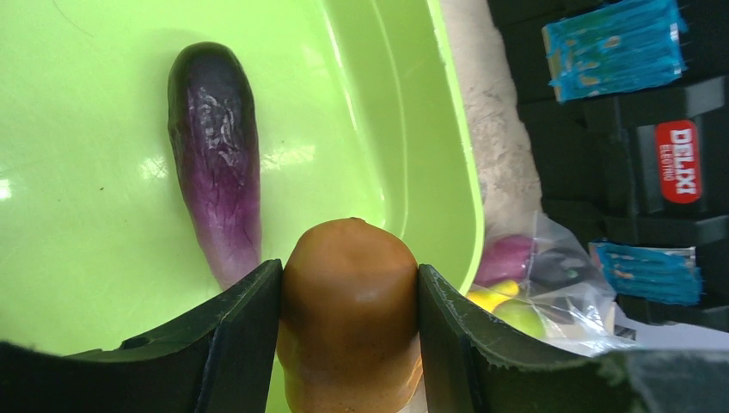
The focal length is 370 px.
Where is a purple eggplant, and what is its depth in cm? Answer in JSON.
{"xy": [211, 126], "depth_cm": 18.3}
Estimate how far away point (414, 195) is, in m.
0.282
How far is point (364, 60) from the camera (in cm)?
25.9
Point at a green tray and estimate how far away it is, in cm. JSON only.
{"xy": [368, 158], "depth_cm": 28.7}
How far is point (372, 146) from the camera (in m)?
0.284
